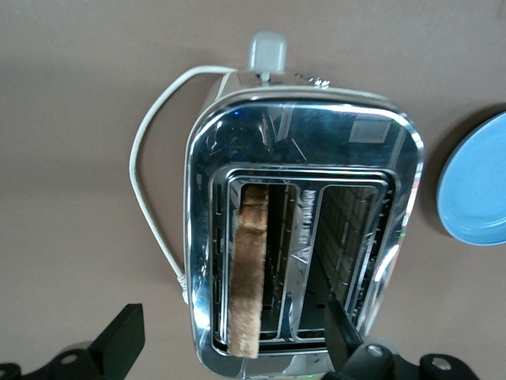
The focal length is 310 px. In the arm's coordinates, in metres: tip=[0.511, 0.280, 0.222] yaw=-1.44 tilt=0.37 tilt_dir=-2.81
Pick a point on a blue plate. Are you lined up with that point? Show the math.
Blue plate: pixel (471, 189)
Going straight down, the gripper lands at: (236, 299)
Error right in the picture ≈ 0.323 m
Error up in the picture ≈ -0.052 m (as if seen from straight overhead; perspective puts the point's pixel above the landing spot)
Picture right, in the arm's axes = (cos(yaw), sin(yaw)) = (cos(-1.44), sin(-1.44)) = (0.130, -0.991)
Picture up, in the arm's axes = (-sin(yaw), cos(yaw)) = (0.991, 0.130)
Move = error right · picture right + error up · picture up = 0.323 · (0.130, -0.991) + (-0.052) · (0.991, 0.130) = (-0.010, -0.327) m
Goal = tip + move = (0.511, 0.280) + (-0.010, -0.327) = (0.501, -0.047) m
Length of the move = √((-0.010)² + (-0.327)²) = 0.327 m
Lined up (within 0.02 m)? 0.327 ≥ 0.02, so no
